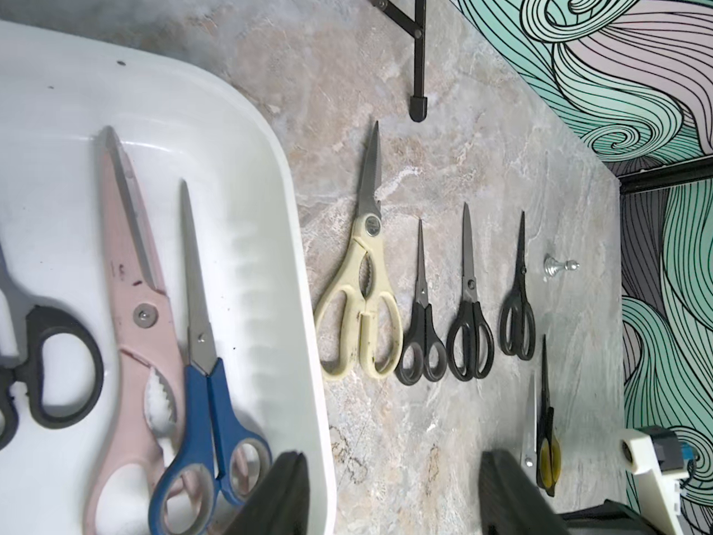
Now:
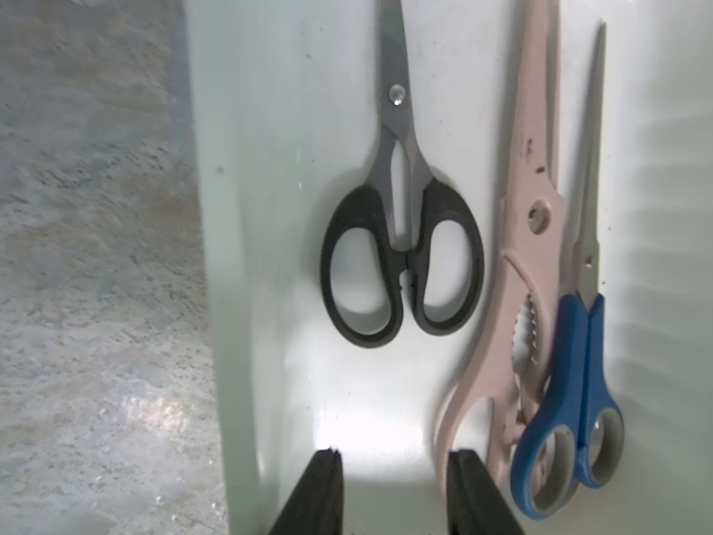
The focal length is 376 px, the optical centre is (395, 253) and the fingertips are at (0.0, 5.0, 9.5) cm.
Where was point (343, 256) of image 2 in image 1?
out of view
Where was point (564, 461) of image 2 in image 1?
[206, 493]
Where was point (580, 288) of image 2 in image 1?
[196, 358]
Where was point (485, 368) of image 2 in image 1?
[115, 441]
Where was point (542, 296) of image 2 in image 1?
[165, 372]
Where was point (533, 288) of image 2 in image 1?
[156, 367]
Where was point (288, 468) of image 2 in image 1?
out of view
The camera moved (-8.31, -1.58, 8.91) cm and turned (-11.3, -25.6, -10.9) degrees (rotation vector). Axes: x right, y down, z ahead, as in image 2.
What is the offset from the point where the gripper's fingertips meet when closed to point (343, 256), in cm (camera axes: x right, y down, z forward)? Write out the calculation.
In image 1: out of view, so can't triangulate
Depth ≈ 12.7 cm
Right of the camera = (x - centre x) * depth / focal length = (343 - 395) * 12.7 / 376 = -1.8 cm
Down from the camera = (y - centre y) * depth / focal length = (256 - 253) * 12.7 / 376 = 0.1 cm
From the fingertips = (right, down, depth) - fingertips = (-1.8, 0.1, 12.7) - (0.0, 5.0, 9.5) = (-1.8, -4.9, 3.2) cm
Would closing now pinch that exact spot? no
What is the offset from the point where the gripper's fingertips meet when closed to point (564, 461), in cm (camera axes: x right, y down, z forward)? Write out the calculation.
In image 1: (206, 493)
Lens distortion: small
Without the rotation = (206, 493) rotated by (11.3, 25.6, 10.9) degrees = (368, 361)
Parallax in x = 368 - 564 = -196 px
Pixels from centre = 368 - 395 = -27 px
Depth = (focal length * move right - pixels from centre * move ahead) / parallax = (376 * (-8.31) - (-27) * 8.91) / (-196) = (-3124.56 - (-240.57)) / (-196) = -2883.99 / (-196) = 14.7 cm
Right of the camera ≈ 6.6 cm
Down from the camera ≈ 7.6 cm
From the fingertips = (right, down, depth) - fingertips = (6.6, 7.6, 14.7) - (0.0, 5.0, 9.5) = (6.6, 2.6, 5.2) cm
Would closing now pinch that exact spot? no
